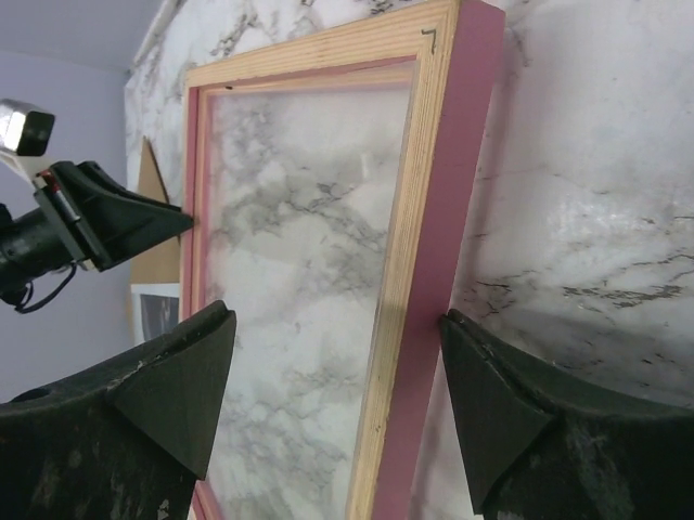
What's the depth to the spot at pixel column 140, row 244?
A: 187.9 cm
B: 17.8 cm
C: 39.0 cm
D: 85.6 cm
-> C: 39.0 cm
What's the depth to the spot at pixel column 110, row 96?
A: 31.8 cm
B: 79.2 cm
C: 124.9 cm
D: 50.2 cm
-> B: 79.2 cm
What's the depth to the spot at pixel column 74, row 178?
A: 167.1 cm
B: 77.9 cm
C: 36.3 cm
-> C: 36.3 cm
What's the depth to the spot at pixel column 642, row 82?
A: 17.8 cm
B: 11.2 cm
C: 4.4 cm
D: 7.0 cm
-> B: 11.2 cm
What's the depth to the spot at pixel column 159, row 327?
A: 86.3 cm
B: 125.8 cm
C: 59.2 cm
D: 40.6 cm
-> C: 59.2 cm
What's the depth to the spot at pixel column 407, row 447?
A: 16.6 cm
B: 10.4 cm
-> A: 16.6 cm
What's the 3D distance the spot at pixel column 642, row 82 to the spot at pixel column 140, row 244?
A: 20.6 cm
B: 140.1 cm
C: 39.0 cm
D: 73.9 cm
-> C: 39.0 cm
